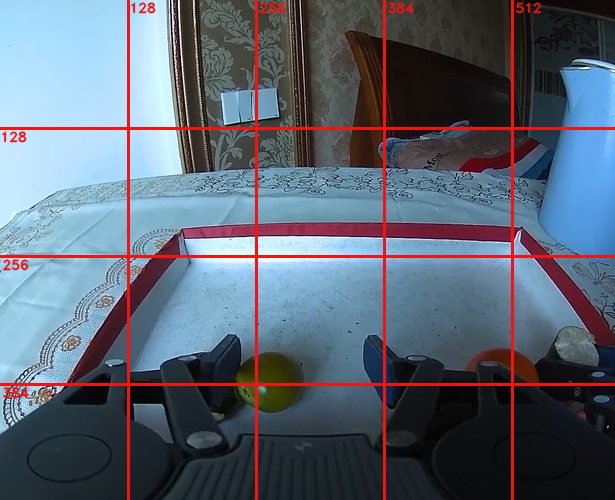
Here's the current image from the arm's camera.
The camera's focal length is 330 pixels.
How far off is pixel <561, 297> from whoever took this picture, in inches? 7.9 inches.
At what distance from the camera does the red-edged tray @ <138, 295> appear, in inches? 8.3 inches.
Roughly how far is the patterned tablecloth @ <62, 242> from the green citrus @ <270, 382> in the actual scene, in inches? 14.7 inches.
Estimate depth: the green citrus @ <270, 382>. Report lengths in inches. 5.8 inches.
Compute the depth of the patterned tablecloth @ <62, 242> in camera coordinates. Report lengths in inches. 13.8 inches.
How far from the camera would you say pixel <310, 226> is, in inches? 10.9 inches.
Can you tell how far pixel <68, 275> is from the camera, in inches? 11.1 inches.
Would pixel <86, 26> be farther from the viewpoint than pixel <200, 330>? Yep.
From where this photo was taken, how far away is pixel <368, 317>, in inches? 8.8 inches.
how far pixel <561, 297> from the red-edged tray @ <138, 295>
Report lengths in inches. 12.5 inches.
